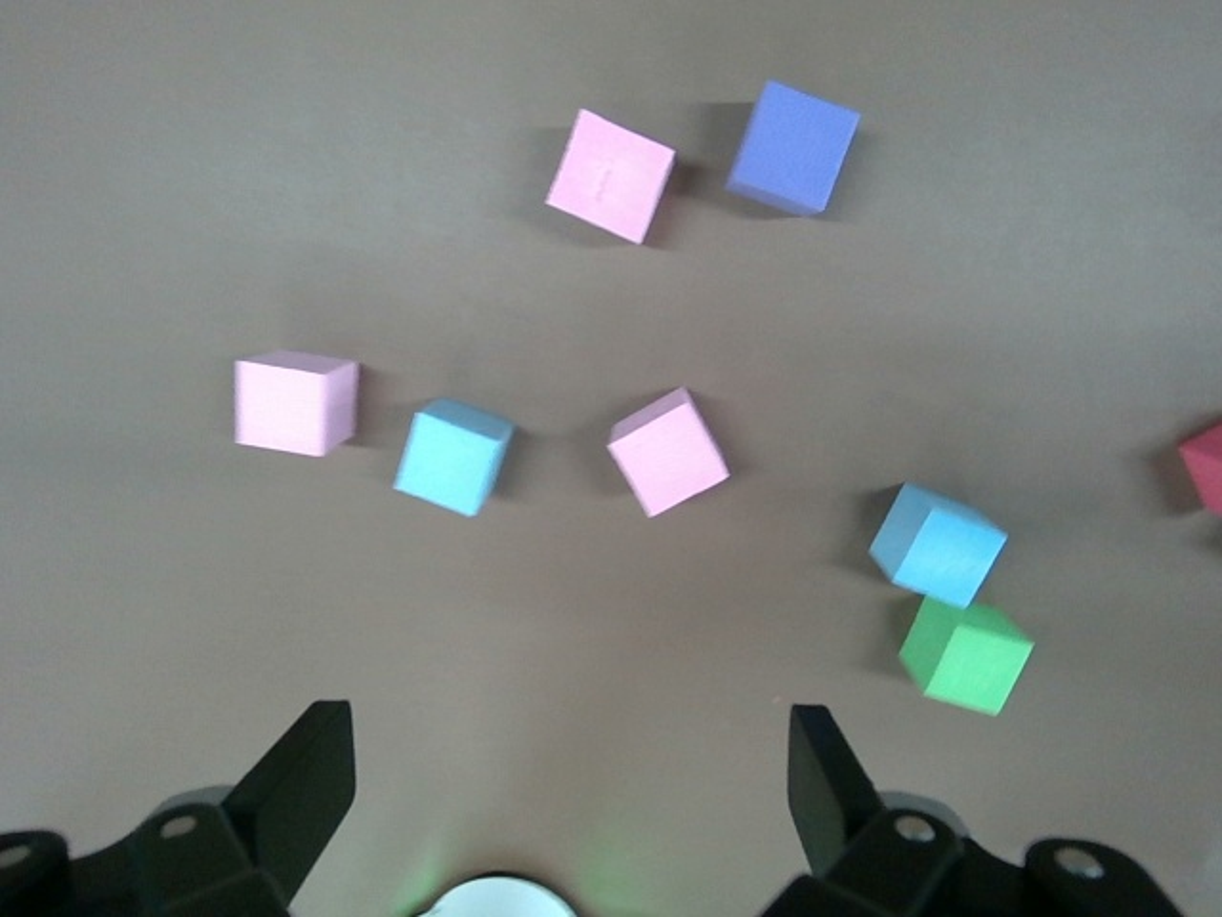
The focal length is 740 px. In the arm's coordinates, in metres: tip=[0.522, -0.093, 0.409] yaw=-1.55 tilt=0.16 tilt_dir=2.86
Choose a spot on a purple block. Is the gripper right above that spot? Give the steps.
Purple block: pixel (294, 400)
Going straight down, the gripper lands at: (625, 435)
Gap right in the image: about -0.228 m
Gap up in the image: about 0.028 m
Image right, in the arm's axes = (cos(yaw), sin(yaw)) = (cos(-1.55), sin(-1.55)) = (0.021, -1.000)
Image up, in the arm's axes = (-sin(yaw), cos(yaw)) = (1.000, 0.021)
Move = gap right * image right + gap up * image up = -0.228 * (0.021, -1.000) + 0.028 * (1.000, 0.021) = (0.023, 0.229) m
New position = tip + move = (0.522, -0.093) + (0.023, 0.229) = (0.545, 0.136) m
Distance to move = sqrt(0.023^2 + 0.229^2) = 0.230 m
Lined up (within 0.02 m)? 0.230 >= 0.02, so no
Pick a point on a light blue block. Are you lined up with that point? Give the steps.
Light blue block: pixel (455, 447)
Going straight down, the gripper lands at: (625, 435)
Gap right in the image: about -0.118 m
Gap up in the image: about -0.008 m
Image right, in the arm's axes = (cos(yaw), sin(yaw)) = (cos(-1.55), sin(-1.55)) = (0.021, -1.000)
Image up, in the arm's axes = (-sin(yaw), cos(yaw)) = (1.000, 0.021)
Move = gap right * image right + gap up * image up = -0.118 * (0.021, -1.000) + (-0.008) * (1.000, 0.021) = (-0.010, 0.118) m
New position = tip + move = (0.522, -0.093) + (-0.010, 0.118) = (0.512, 0.025) m
Distance to move = sqrt((-0.010)^2 + 0.118^2) = 0.118 m
Lined up (within 0.02 m)? 0.118 >= 0.02, so no
